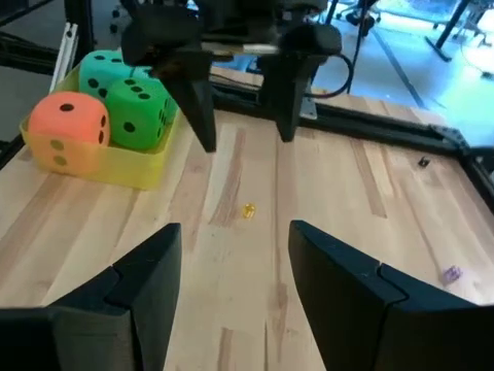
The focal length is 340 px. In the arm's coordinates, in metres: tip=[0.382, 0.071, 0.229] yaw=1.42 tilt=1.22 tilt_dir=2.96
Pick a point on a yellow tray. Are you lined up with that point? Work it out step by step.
Yellow tray: pixel (114, 165)
Spot straight below the gripper: below the image
Gap right in the image ≈ -0.114 m
Gap up in the image ≈ 0.265 m
Image right, in the arm's axes = (cos(yaw), sin(yaw)) = (cos(1.42), sin(1.42)) = (0.150, 0.989)
Image up, in the arm's axes = (-sin(yaw), cos(yaw)) = (-0.989, 0.150)
Move = gap right × image right + gap up × image up = -0.114 × (0.150, 0.989) + 0.265 × (-0.989, 0.150) = (-0.279, -0.073) m
Target = tip + move = (0.382, 0.071) + (-0.279, -0.073) = (0.103, -0.002) m
Length of the move = √((-0.279)² + (-0.073)²) = 0.288 m
Lined up (within 0.02 m)? 0.288 ≥ 0.02, so no
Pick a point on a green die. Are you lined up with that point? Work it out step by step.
Green die: pixel (137, 98)
Spot straight below the gripper: below the image
Gap right in the image ≈ -0.098 m
Gap up in the image ≈ 0.349 m
Image right, in the arm's axes = (cos(yaw), sin(yaw)) = (cos(1.42), sin(1.42)) = (0.150, 0.989)
Image up, in the arm's axes = (-sin(yaw), cos(yaw)) = (-0.989, 0.150)
Move = gap right × image right + gap up × image up = -0.098 × (0.150, 0.989) + 0.349 × (-0.989, 0.150) = (-0.360, -0.045) m
Target = tip + move = (0.382, 0.071) + (-0.360, -0.045) = (0.022, 0.026) m
Length of the move = √((-0.360)² + (-0.045)²) = 0.363 m
Lined up (within 0.02 m)? 0.363 ≥ 0.02, so no
